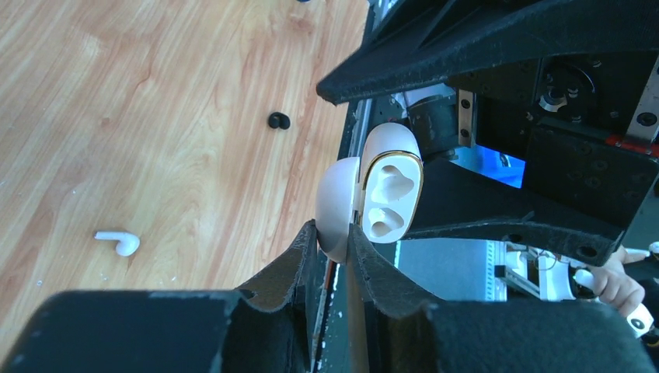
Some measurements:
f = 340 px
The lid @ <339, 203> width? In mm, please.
14mm

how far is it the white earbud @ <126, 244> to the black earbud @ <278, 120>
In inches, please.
Looks like 8.3in.

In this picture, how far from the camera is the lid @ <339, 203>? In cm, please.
Roughly 12.6cm.

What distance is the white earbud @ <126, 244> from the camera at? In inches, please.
I'd estimate 10.7in.

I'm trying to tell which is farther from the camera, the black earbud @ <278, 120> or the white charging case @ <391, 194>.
The black earbud sits farther back.

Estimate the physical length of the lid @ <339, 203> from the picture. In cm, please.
Around 4.0cm long.

